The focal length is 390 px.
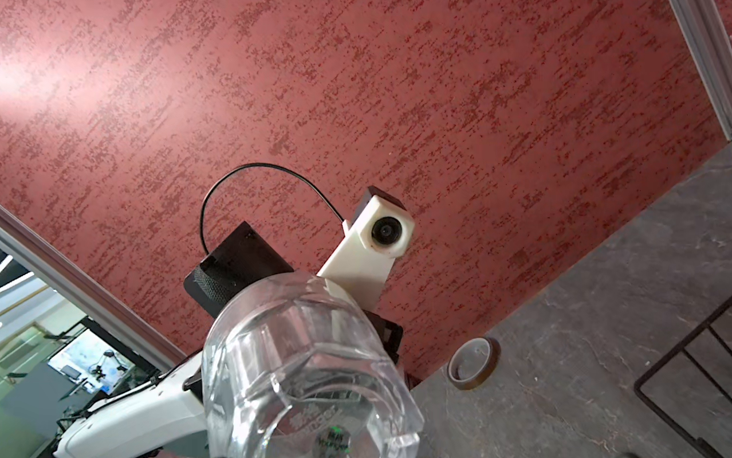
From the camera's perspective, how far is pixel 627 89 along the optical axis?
1.958 ft

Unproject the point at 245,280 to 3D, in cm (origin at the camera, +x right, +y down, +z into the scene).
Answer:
(-9.4, 4.0, 32.4)

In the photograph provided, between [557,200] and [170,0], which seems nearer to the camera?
[170,0]

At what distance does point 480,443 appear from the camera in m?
0.49

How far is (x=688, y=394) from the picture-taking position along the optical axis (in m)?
0.34

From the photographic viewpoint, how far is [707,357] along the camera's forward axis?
35.4 centimetres

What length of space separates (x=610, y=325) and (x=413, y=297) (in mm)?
338

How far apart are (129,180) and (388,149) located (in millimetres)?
415

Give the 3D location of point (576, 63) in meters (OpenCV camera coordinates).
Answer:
(0.336, -0.244, 0.592)

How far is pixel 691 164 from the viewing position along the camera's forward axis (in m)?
0.62

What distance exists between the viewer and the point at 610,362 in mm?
433

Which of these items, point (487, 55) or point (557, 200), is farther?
point (557, 200)

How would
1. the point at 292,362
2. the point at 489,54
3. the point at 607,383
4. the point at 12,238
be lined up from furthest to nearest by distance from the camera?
the point at 12,238 > the point at 489,54 > the point at 607,383 > the point at 292,362

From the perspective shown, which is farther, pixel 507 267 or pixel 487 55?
pixel 507 267

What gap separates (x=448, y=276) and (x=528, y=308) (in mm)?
154

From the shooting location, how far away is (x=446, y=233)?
0.68 meters

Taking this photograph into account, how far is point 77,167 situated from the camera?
679 mm

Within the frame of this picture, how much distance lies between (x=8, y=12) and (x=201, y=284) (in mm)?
553

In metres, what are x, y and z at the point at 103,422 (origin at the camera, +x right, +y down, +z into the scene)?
(-0.246, 0.175, 0.394)

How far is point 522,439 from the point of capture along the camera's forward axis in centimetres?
44.9

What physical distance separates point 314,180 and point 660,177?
0.61 m

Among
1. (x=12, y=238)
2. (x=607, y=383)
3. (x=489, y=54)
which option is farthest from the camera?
(x=12, y=238)

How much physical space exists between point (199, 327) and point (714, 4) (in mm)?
975
